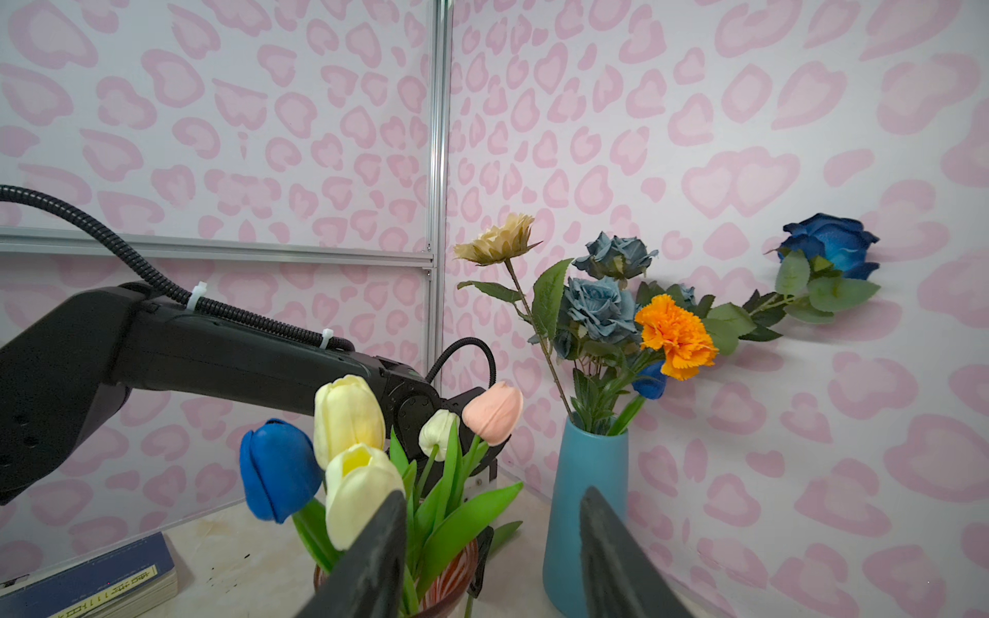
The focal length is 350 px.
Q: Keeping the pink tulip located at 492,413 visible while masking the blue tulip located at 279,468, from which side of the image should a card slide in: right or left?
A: Left.
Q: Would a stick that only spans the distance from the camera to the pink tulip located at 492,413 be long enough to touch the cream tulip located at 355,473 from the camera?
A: Yes.
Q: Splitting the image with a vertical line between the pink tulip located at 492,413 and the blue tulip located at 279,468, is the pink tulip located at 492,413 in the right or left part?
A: Right.
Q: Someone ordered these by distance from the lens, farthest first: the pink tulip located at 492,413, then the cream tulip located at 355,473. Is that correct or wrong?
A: Correct.
